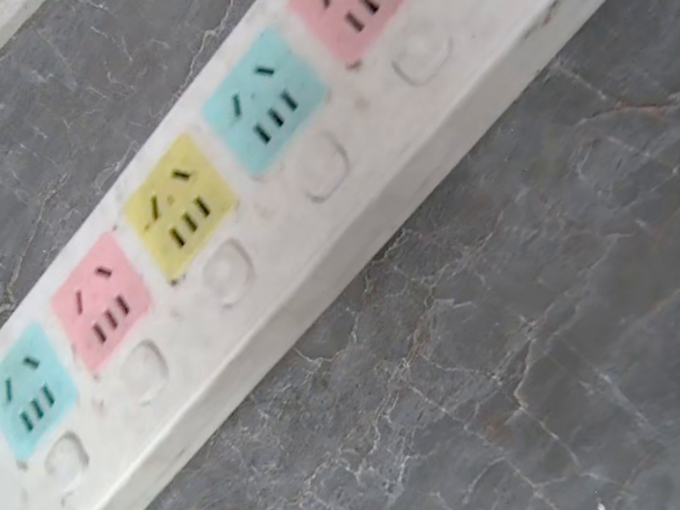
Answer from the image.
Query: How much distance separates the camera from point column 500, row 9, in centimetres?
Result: 15.4
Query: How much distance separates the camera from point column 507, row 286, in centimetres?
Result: 16.9
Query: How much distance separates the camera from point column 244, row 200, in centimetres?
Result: 17.6
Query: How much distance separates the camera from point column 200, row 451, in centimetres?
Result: 20.7
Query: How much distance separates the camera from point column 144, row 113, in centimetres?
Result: 25.2
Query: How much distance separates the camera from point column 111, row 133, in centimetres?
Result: 25.8
